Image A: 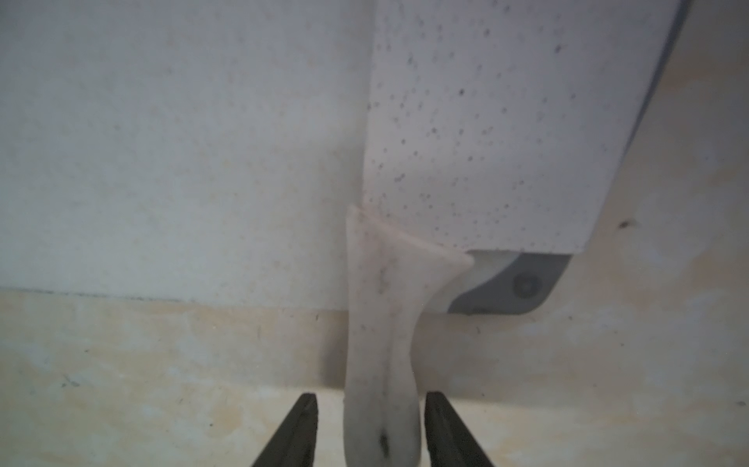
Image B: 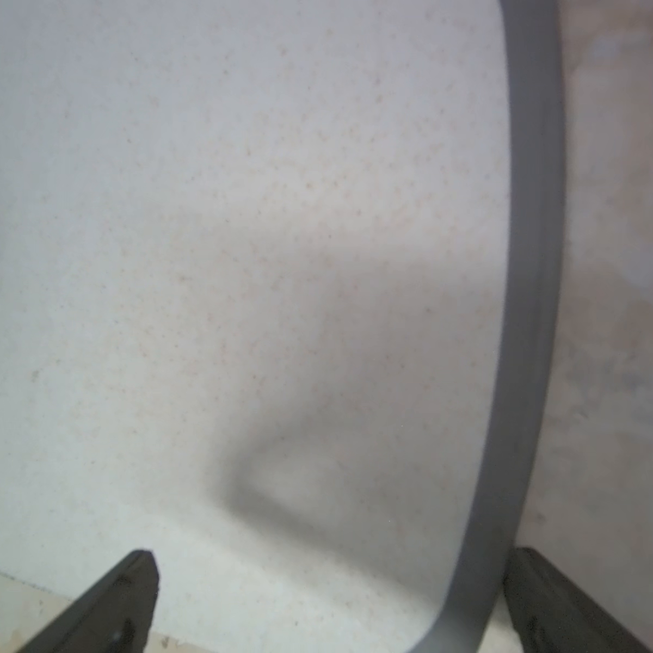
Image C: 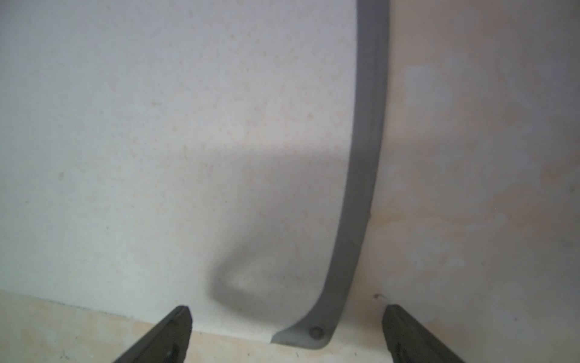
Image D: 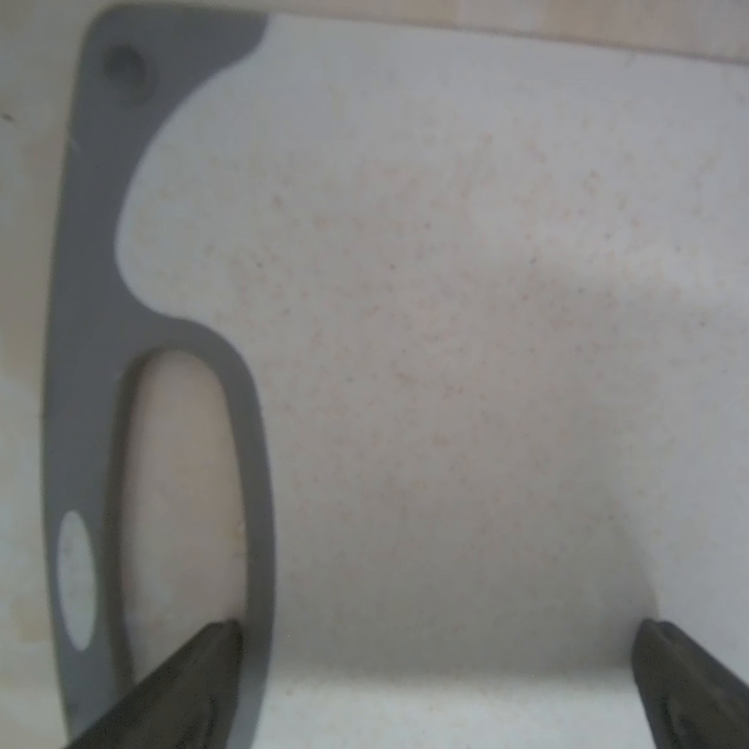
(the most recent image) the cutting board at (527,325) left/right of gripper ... Right.
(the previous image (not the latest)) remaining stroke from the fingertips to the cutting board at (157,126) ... 0.032m.
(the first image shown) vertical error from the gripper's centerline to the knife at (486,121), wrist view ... 0.084m up.
